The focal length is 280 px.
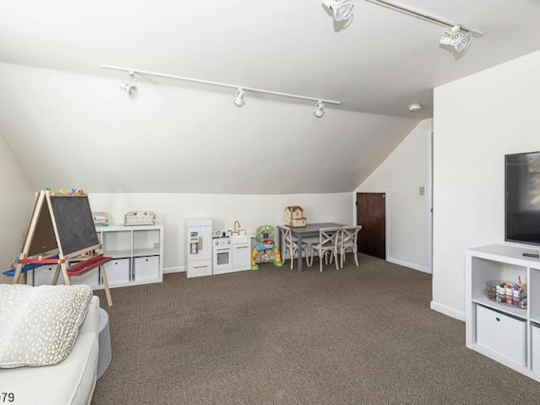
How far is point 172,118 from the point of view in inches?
137

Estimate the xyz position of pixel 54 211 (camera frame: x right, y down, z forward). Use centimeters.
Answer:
(-217, 9, 285)

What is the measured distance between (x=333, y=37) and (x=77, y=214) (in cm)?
319

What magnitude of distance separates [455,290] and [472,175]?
120 centimetres

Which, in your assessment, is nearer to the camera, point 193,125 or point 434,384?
point 434,384

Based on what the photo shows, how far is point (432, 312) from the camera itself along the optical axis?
123 inches

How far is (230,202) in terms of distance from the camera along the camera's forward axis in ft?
17.1

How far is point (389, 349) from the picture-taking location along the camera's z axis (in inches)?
94.7

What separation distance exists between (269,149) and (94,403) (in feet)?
11.5

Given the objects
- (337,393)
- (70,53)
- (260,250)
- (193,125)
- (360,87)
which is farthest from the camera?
(260,250)

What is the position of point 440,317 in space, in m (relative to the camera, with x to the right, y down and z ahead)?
(1.80, 1.21, 3.02)

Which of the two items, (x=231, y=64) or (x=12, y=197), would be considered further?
(x=12, y=197)

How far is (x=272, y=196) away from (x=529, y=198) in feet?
12.6

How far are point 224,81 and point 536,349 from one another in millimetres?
3392

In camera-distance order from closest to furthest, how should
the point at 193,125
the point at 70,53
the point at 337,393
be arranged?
the point at 337,393
the point at 70,53
the point at 193,125

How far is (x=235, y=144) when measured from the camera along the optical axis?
411 cm

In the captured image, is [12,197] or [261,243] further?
[261,243]

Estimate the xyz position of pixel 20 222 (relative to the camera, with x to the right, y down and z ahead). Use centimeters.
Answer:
(-328, 27, 371)

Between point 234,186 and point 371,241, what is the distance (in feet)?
9.73

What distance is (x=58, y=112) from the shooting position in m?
3.15

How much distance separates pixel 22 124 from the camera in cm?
319

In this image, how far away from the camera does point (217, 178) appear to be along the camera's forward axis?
4.70 metres

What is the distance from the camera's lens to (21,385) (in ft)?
3.95
